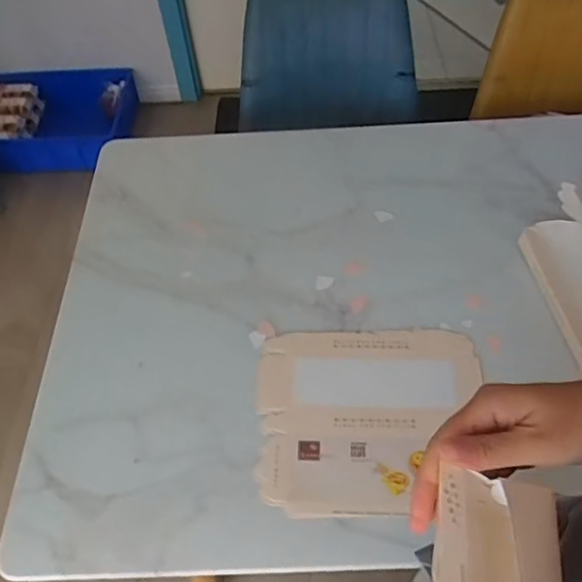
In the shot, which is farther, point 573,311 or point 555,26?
point 555,26

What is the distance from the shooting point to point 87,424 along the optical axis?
710mm

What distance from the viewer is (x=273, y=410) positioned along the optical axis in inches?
28.32

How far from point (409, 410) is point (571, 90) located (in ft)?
3.15

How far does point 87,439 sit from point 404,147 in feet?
2.26

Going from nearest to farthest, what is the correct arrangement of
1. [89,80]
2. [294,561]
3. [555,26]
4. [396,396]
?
[294,561] → [396,396] → [555,26] → [89,80]

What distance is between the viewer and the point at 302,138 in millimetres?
983

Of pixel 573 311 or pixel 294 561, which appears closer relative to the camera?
pixel 294 561

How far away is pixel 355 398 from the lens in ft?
2.37

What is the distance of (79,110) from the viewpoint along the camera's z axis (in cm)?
224.5

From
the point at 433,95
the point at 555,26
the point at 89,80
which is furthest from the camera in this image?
the point at 433,95

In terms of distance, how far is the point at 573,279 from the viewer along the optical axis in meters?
0.78

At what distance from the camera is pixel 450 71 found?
7.841 ft

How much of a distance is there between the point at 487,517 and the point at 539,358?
0.49 metres

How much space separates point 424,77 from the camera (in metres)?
2.40

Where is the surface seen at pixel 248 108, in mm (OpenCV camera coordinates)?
(-96, -416, 1262)

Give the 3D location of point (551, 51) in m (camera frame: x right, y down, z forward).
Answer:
(0.541, -0.497, 1.151)

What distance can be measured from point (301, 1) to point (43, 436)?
881mm

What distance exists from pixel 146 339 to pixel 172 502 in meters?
0.23

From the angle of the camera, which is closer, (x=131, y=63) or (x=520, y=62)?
(x=520, y=62)

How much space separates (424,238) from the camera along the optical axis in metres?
0.86

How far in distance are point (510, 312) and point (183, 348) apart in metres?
0.46

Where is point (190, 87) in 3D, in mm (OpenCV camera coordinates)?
(-404, -816, 2223)
